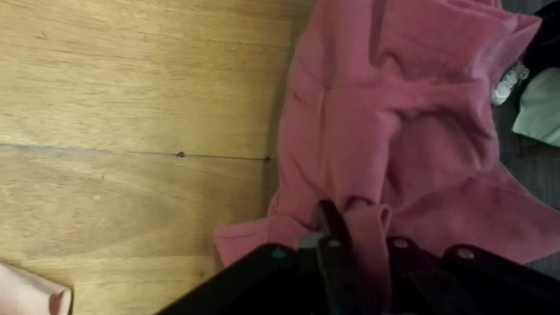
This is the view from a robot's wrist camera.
**Estimate how far from the lens pixel [113, 83] is.**
0.289 m.

**Of pixel [189, 272] and pixel [464, 302], which sits deeper in the scene?**
Pixel [189, 272].

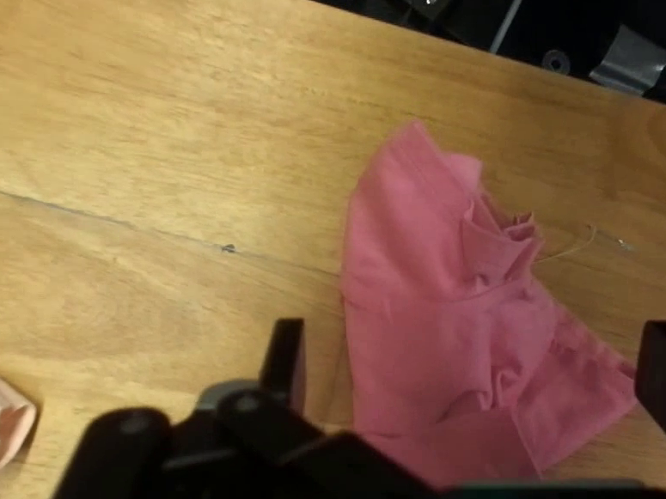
**Estimate how far from the lens pixel [542, 379] is.**
0.317 m.

**Of pixel [522, 243] and pixel [562, 440], which sits deeper in the scene?**
Pixel [562, 440].

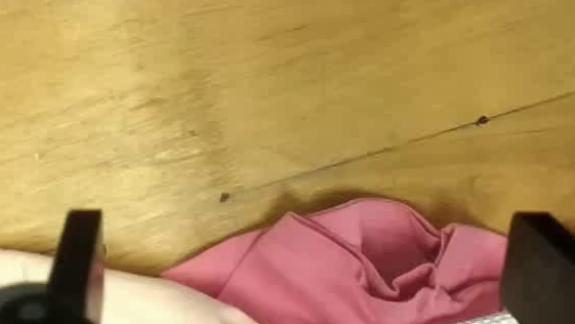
**Estimate how far from the lens pixel [230, 31] is.**
0.401 m.

**Of pixel [80, 250] and pixel [535, 191], which sits deeper in the scene?**
Pixel [535, 191].

